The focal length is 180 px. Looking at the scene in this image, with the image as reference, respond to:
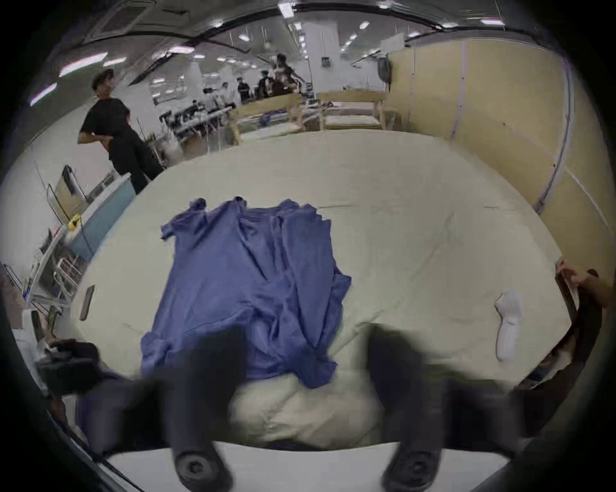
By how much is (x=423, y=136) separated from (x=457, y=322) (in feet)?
3.481

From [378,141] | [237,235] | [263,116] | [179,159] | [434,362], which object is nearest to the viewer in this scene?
[434,362]

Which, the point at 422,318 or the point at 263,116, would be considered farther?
the point at 263,116

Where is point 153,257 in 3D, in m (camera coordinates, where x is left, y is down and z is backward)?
(0.432, 0.030, -0.388)

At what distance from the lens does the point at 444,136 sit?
1.167m

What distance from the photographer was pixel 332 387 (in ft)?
0.608

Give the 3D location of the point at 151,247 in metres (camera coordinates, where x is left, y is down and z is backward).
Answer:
(0.475, 0.002, -0.419)

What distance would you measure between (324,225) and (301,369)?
0.860 feet

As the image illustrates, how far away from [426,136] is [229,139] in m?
2.043

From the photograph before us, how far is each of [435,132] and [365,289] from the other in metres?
1.970

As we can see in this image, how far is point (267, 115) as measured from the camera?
5.369ft

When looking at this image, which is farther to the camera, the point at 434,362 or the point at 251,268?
the point at 251,268

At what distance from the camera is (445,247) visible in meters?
0.297

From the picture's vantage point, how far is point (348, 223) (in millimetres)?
370

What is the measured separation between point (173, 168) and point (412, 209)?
53.96 inches

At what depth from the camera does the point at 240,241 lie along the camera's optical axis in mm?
361

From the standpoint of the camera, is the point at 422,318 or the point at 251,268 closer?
the point at 422,318

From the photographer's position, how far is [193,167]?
2.729 ft

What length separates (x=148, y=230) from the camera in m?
0.486

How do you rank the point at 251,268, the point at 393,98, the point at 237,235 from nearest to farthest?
1. the point at 251,268
2. the point at 237,235
3. the point at 393,98

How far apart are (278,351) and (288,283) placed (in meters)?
0.100

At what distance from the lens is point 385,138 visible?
2.435 feet

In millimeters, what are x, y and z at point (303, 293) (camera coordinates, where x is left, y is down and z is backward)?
(6, 66, -250)
